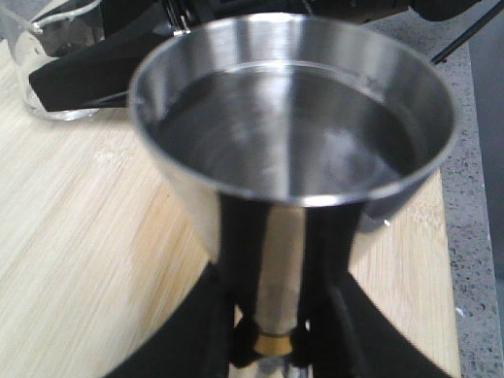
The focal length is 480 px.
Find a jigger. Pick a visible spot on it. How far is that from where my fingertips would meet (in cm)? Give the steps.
Where the fingertips would meet: pixel (275, 284), depth ≈ 11.6 cm
Jigger: pixel (292, 129), depth ≈ 11.3 cm
Forward = object depth - fingertip depth = 11.3 - 11.6 = -0.3 cm
Right of the fingertips ≈ 0.4 cm
Down from the fingertips ≈ -3.8 cm
Straight-line distance = √(forward² + right² + down²) = √((-0.3)² + 0.4² + (-3.8)²) = 3.8 cm
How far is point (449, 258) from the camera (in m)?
0.221
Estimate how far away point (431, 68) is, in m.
0.097
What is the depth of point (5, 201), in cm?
21.8
